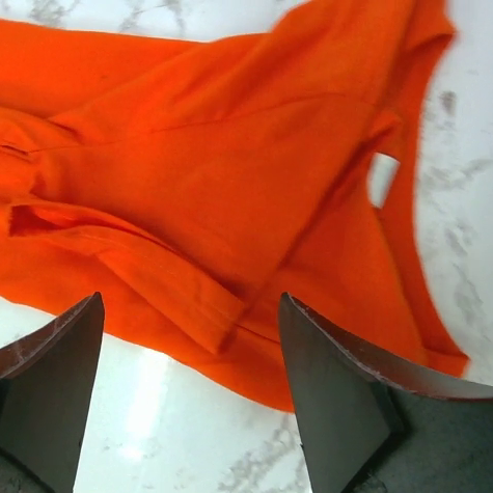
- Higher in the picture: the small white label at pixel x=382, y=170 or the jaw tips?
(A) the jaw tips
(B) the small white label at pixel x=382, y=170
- B
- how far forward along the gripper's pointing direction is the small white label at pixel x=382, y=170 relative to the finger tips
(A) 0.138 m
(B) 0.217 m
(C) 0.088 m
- C
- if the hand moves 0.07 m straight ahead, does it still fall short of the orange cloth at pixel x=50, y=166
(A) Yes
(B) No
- A
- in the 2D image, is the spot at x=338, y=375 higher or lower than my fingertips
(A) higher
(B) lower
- B
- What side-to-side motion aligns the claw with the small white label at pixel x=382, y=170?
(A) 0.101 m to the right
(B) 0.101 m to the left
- A
